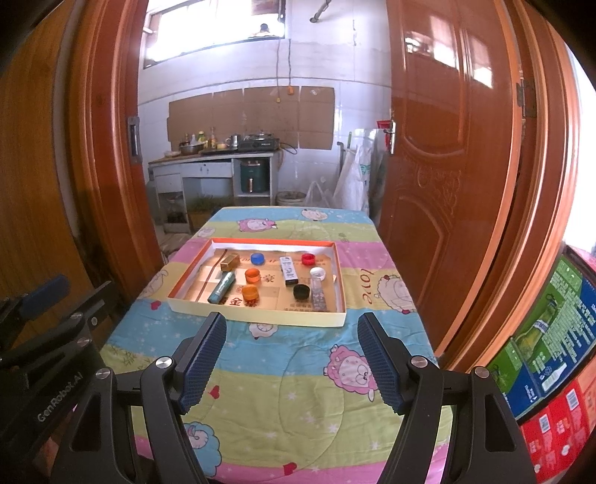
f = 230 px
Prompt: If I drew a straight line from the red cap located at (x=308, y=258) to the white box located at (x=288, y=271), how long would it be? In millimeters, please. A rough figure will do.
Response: 79 mm

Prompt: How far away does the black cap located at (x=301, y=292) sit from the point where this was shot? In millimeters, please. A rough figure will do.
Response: 402 mm

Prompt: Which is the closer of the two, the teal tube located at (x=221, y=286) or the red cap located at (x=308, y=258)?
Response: the teal tube

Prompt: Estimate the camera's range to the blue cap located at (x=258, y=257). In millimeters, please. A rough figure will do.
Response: 493 mm

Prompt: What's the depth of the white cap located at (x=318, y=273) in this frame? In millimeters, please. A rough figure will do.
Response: 454 mm

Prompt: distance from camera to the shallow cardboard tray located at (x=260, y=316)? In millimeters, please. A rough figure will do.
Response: 344 mm

